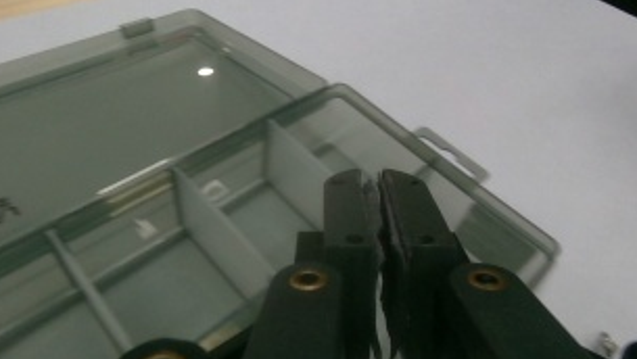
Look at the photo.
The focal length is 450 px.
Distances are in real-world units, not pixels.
How far apart, point to point, are point column 13, row 205 and point column 253, row 30?
Answer: 0.189 meters
Tell me which of point column 253, row 30 and point column 600, row 49 sits nearer to the lens.
Answer: Point column 253, row 30
Depth to point column 189, row 186, please.
Answer: 0.176 meters
How far back from the lens is point column 95, row 28?
Answer: 0.293 meters
Calculate the distance from point column 189, row 186 to point column 631, row 322.
Answer: 0.213 meters
